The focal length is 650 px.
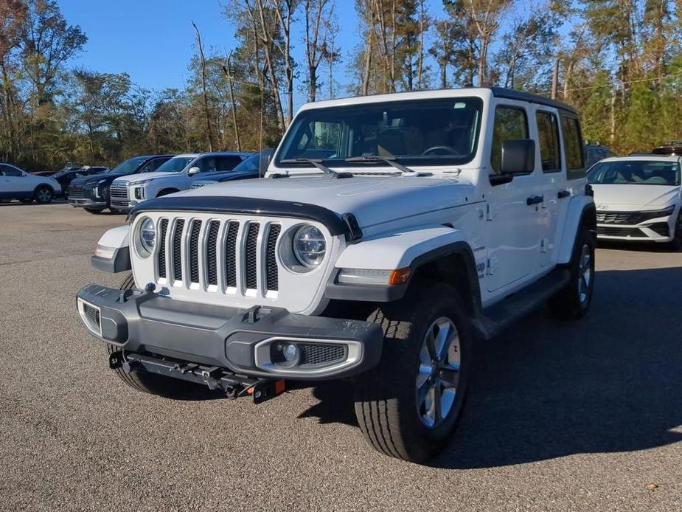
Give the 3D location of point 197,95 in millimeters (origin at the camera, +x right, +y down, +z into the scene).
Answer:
(-10192, -11426, 46281)

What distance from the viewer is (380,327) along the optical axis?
290 cm

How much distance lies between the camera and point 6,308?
6828 millimetres

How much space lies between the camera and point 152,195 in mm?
15609

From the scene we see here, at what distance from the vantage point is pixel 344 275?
3012mm

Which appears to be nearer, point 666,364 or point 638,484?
point 638,484

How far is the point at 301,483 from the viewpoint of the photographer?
3.20 m

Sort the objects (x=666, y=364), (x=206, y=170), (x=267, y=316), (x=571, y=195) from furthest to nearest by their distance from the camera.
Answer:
(x=206, y=170)
(x=571, y=195)
(x=666, y=364)
(x=267, y=316)

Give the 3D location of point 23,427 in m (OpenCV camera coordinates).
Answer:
(-1.87, 1.01, 3.83)

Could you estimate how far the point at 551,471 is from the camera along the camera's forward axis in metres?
3.32

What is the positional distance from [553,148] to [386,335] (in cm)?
340

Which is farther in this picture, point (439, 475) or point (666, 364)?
point (666, 364)

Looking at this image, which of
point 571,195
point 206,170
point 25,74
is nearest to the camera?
point 571,195

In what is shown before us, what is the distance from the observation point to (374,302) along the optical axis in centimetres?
324

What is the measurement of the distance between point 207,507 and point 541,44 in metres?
44.5

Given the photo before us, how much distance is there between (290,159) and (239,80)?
1562 inches

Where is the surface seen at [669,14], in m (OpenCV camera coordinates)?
(18.94, -13.94, 37.50)

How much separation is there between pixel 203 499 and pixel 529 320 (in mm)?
4187

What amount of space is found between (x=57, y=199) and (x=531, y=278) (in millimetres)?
25055

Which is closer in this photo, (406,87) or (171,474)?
(171,474)

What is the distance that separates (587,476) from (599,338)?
2727 millimetres

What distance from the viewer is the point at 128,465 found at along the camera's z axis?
3.38m

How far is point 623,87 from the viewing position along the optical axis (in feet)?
115
